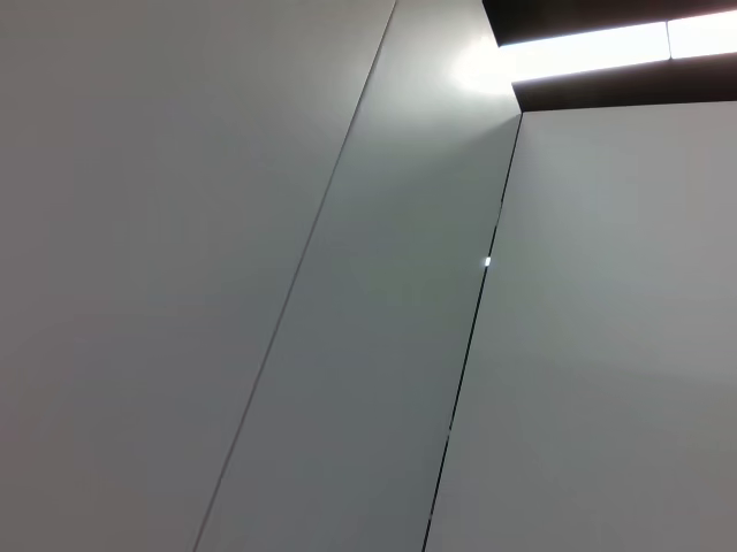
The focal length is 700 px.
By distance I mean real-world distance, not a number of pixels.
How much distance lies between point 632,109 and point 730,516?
22.36 inches

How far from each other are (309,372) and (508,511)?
373mm

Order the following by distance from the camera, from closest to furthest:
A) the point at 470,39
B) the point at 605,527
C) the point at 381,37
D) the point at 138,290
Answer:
the point at 138,290, the point at 381,37, the point at 605,527, the point at 470,39

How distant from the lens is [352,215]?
26.21 inches

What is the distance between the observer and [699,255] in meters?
0.883

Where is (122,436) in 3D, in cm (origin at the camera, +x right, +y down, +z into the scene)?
(-14.4, 9.5, 42.8)

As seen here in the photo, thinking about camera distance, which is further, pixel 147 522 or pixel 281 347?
pixel 281 347

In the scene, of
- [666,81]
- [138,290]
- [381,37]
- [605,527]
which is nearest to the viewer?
[138,290]

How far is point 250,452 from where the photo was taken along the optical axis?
542 mm

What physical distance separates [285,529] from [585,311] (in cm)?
50.9

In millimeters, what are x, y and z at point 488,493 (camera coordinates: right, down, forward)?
(156, 263, 861)

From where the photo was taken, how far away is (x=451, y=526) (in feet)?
2.827

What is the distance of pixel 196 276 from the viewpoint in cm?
47.8

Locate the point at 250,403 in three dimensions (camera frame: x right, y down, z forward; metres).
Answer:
(-0.084, 0.095, 0.538)

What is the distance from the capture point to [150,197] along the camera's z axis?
1.436ft

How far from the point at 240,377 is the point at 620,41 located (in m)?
2.141

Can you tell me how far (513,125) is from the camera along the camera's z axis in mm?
1082

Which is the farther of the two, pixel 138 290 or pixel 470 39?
pixel 470 39

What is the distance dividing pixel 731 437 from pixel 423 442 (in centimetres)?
33.8

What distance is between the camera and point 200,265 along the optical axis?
48.1 centimetres

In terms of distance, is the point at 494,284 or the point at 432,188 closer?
the point at 432,188

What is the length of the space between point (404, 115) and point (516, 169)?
37.0cm

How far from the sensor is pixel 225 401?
0.512m
